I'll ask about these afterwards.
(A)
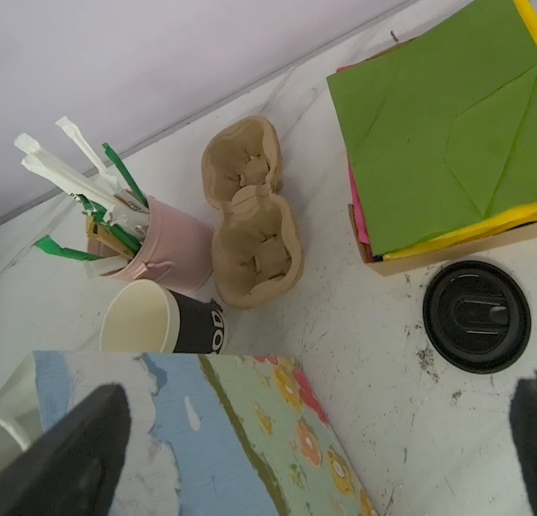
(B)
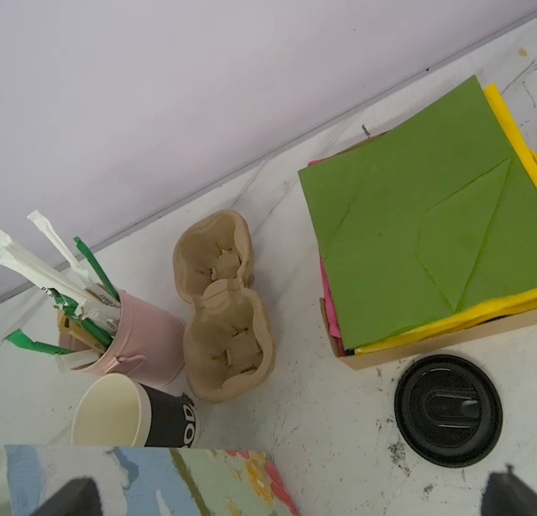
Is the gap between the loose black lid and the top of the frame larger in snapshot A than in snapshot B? No
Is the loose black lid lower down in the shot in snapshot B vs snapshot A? Yes
